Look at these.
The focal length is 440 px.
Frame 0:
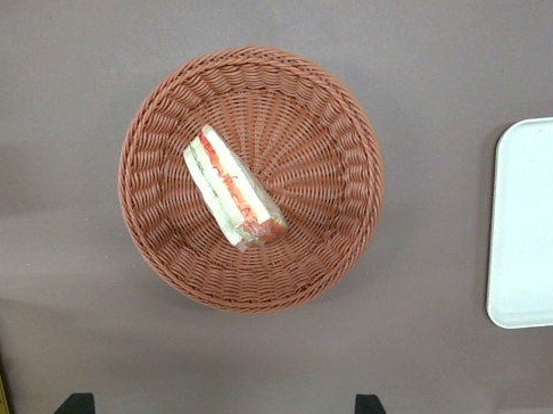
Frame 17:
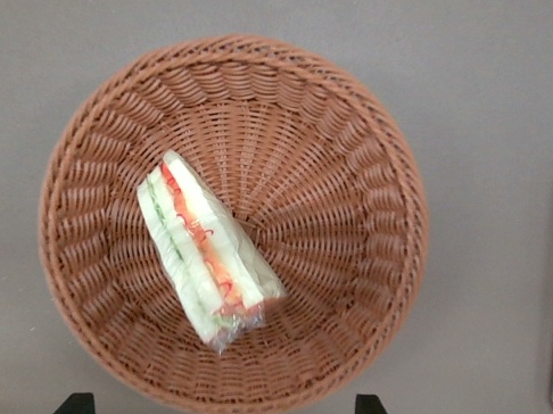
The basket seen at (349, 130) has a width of 11.4 in.
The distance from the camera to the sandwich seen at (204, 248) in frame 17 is 11.4 in.
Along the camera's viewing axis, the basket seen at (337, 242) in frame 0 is 20.7 in out.
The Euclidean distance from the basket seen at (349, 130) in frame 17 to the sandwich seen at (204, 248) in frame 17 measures 5.6 in.
